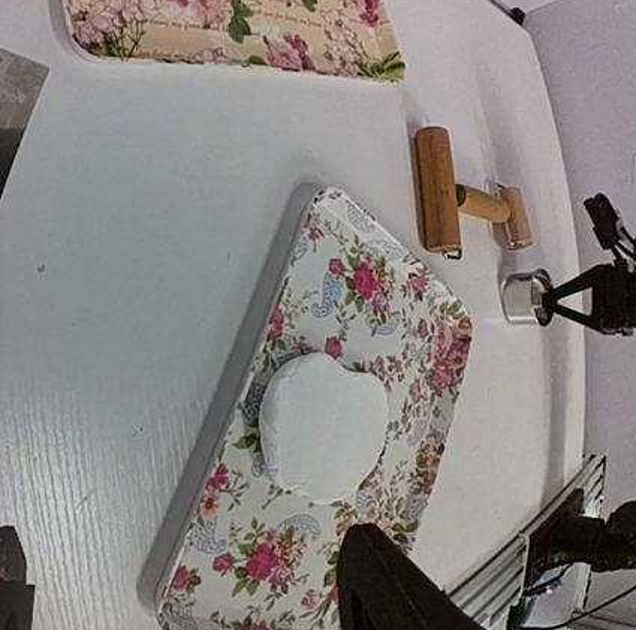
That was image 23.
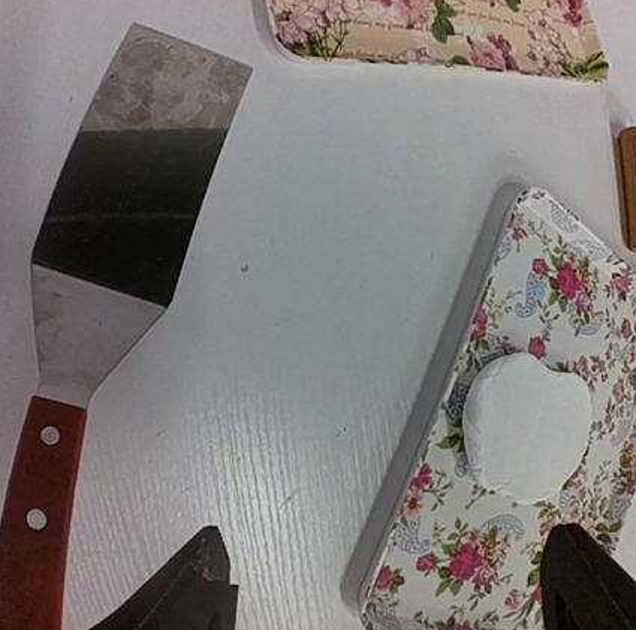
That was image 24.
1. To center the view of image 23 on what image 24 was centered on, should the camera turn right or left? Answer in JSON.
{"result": "left"}
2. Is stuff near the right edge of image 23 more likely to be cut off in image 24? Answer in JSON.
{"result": "yes"}
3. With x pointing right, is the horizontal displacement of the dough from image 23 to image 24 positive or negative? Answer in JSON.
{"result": "positive"}
